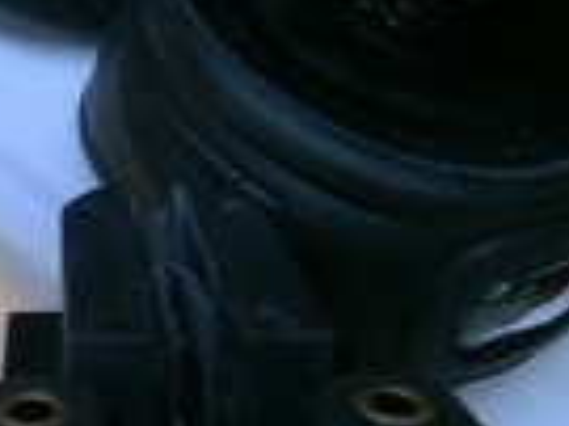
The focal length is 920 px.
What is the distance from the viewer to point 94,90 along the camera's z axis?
0.12 metres

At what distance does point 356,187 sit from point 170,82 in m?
0.02

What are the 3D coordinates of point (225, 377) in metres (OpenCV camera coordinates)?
(-0.005, 0.014, 0.077)

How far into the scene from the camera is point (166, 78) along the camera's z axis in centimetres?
9.8

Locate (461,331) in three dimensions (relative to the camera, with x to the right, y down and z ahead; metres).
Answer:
(0.017, 0.012, 0.098)

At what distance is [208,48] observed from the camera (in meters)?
0.10

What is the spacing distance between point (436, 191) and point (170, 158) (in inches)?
1.09

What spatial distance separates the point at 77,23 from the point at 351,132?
0.08 meters

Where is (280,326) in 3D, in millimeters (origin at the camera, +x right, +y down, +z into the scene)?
(-1, 9, 74)

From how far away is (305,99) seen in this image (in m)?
0.09

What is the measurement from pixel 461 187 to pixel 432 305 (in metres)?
0.01

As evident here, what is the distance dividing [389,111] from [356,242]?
1.3 centimetres

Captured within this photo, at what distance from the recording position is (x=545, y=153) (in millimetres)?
113

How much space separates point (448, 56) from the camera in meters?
0.11

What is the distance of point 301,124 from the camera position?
9.1cm

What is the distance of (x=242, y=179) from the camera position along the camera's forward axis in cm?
9.5

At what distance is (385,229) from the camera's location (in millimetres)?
91
